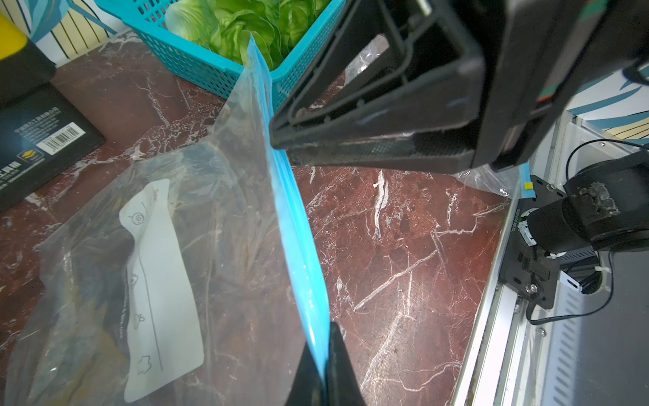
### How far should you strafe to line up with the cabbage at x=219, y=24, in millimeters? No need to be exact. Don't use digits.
one hundred twenty-three millimetres left

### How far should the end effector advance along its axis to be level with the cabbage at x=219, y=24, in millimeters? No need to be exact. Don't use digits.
two hundred sixty-five millimetres

